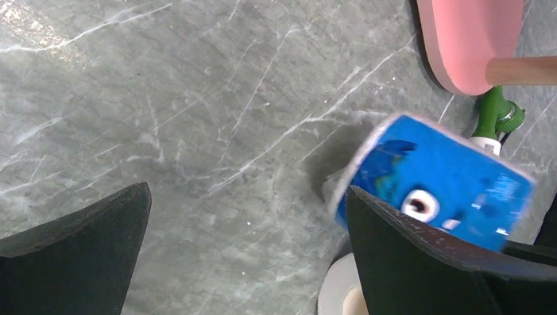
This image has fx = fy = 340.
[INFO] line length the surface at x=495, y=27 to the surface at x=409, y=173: 27.9 centimeters.
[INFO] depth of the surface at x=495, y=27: 39.8 centimeters.
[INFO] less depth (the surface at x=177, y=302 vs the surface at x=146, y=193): The surface at x=146, y=193.
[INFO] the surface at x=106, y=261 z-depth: 10.6 centimeters.
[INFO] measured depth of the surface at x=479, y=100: 46.5 centimeters.
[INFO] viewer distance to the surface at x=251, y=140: 27.2 centimeters.
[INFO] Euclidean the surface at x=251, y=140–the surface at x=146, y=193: 13.5 centimeters.
